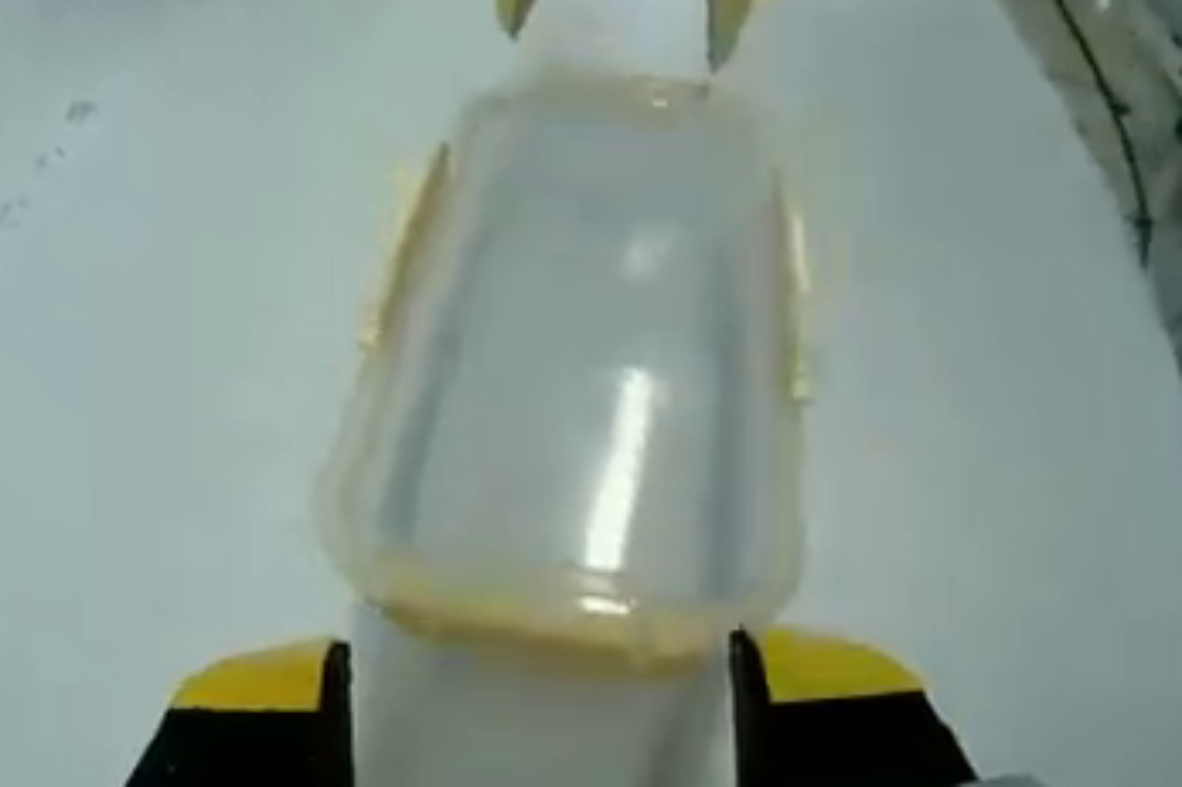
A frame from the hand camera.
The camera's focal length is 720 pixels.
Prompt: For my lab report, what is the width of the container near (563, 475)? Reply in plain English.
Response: 16.0 cm

